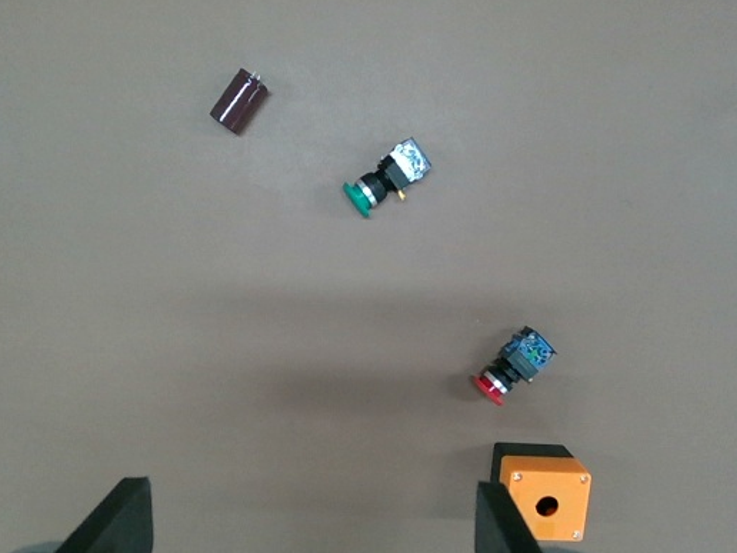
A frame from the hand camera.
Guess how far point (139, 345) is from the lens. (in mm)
About 547 millimetres.
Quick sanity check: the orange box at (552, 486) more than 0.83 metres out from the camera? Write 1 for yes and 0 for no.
0
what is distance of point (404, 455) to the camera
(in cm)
About 57.3 centimetres.
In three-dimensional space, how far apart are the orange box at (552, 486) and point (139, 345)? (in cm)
About 42.5 centimetres.
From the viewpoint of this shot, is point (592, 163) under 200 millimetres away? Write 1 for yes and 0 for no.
0
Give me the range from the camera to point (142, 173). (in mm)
About 524 millimetres.
